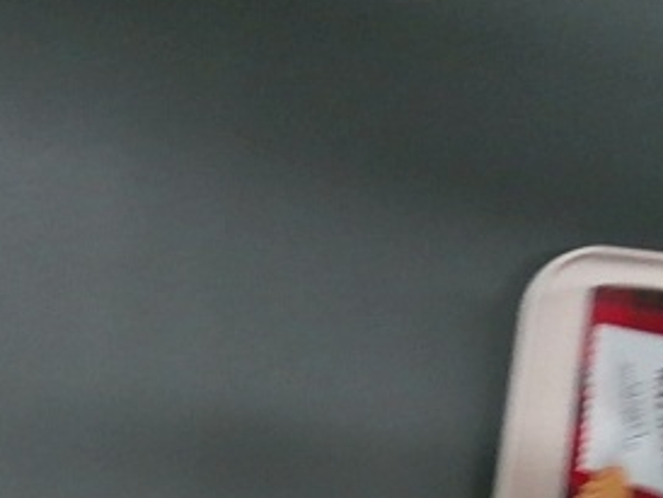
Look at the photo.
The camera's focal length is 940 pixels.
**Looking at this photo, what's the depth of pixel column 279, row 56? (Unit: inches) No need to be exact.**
18

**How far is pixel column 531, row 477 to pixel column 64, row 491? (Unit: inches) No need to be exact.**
9

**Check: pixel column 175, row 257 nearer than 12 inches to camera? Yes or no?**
no

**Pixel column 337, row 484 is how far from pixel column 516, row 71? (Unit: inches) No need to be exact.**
9

